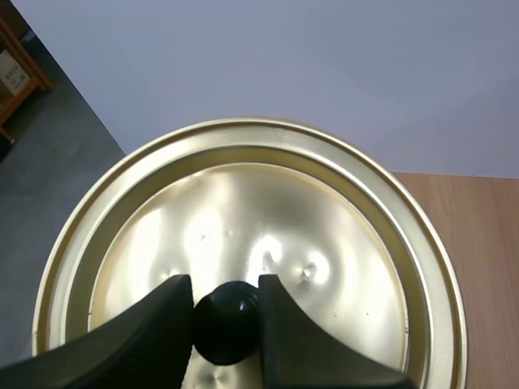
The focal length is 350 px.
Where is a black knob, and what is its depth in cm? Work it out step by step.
Location: (227, 323)
Edges: (225, 283), (225, 365)
Size in the image = 365 - 283 = 82 px
Real size ≈ 2.6 cm
Depth = focal length × real size / size in the image = 350 × 2.6 / 82 = 11.1 cm
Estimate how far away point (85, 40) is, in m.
0.46
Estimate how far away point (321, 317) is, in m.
0.14
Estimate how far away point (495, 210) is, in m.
0.48
